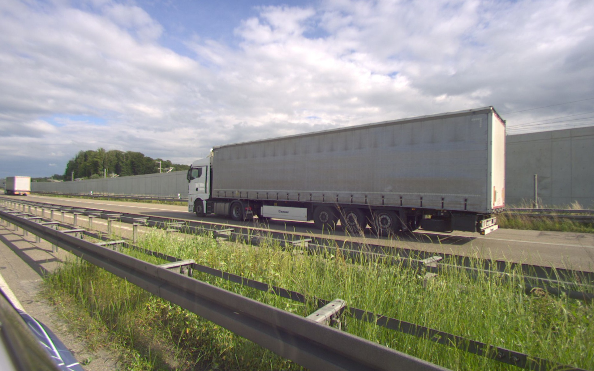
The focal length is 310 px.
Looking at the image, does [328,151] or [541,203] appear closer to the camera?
[541,203]

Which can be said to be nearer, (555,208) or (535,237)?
(555,208)

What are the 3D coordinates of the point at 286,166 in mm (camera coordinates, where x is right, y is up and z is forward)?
(-248, 789, 13757)

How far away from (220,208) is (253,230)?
543cm

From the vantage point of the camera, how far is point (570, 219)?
793cm

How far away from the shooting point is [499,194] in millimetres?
8531

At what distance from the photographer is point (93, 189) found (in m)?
66.4

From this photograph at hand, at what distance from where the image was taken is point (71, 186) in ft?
243

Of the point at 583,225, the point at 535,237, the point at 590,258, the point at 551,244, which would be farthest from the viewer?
the point at 583,225

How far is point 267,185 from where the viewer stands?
1451 cm

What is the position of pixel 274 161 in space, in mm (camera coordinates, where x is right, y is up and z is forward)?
(-836, 1021, 14305)

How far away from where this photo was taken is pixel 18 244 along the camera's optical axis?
8.42 m

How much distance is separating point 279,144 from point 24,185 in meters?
74.3

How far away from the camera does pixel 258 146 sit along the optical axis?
15.1m

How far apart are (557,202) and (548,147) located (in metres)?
1.37

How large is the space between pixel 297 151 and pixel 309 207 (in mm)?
2473

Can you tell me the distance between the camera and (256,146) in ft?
49.9

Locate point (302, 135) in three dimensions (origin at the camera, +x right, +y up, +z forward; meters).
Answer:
(0.44, 2.03, 13.21)

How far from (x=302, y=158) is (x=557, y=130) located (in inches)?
325

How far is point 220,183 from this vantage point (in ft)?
56.2

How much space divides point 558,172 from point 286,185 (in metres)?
9.06

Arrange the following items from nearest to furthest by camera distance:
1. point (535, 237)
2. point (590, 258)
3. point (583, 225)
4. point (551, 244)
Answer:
point (590, 258) → point (551, 244) → point (535, 237) → point (583, 225)

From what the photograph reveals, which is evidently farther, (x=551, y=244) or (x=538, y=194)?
(x=551, y=244)
